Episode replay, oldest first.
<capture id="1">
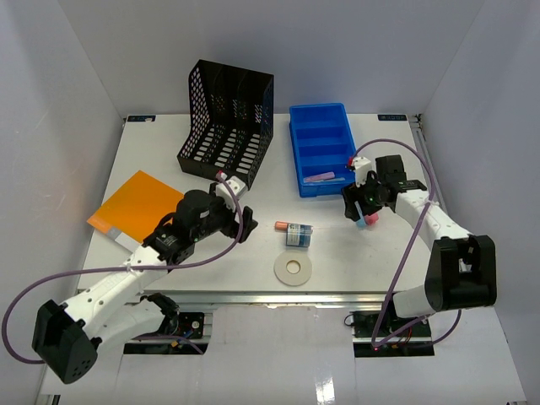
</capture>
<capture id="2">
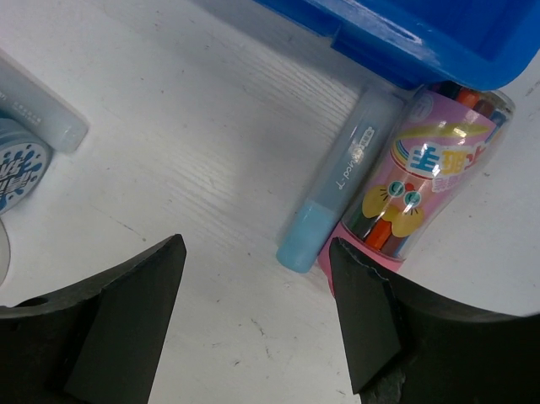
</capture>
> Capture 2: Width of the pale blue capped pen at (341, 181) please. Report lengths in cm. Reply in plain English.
I'd put it at 2.2 centimetres.
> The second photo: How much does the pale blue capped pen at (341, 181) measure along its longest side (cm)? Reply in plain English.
Around 11.7 centimetres, longest side.
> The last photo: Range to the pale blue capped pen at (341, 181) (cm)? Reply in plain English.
Maybe 19.0 centimetres.
